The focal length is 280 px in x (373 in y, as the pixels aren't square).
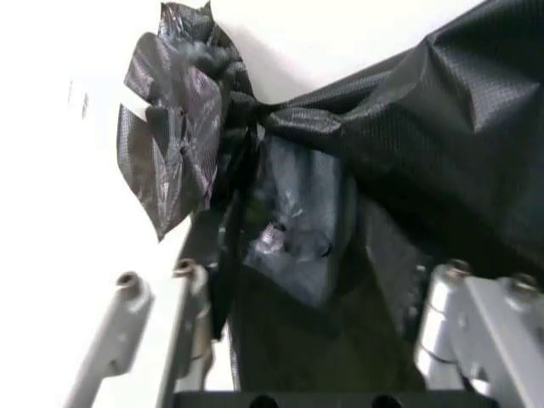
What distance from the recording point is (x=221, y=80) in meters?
0.117

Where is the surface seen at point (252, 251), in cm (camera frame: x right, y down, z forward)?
(-0.8, 1.7, 13.6)

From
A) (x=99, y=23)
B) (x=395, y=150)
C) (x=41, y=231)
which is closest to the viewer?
(x=395, y=150)

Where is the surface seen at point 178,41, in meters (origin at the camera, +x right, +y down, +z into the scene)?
(-0.038, -0.052, 0.118)

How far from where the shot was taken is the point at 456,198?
0.364 ft

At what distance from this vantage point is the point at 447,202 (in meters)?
0.112

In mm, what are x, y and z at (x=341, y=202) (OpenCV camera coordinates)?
(32, -1, 124)

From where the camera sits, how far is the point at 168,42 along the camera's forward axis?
118 mm

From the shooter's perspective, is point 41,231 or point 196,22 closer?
point 196,22

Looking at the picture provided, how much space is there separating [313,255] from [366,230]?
1.00 inches

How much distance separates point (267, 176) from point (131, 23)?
0.104 m

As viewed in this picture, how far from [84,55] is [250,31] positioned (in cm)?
11.0

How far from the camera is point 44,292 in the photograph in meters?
0.263

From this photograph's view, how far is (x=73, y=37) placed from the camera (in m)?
0.170

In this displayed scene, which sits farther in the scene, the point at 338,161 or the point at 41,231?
the point at 41,231

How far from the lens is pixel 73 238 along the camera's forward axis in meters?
0.229

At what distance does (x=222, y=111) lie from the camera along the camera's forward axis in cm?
11.5

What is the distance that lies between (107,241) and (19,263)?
11.5 cm

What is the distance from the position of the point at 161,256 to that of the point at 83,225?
0.071 m

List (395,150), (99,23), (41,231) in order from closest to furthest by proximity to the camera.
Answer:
(395,150), (99,23), (41,231)

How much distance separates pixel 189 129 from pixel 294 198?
0.052 meters

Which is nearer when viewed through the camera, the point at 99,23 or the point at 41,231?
the point at 99,23

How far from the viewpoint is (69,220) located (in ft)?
0.734
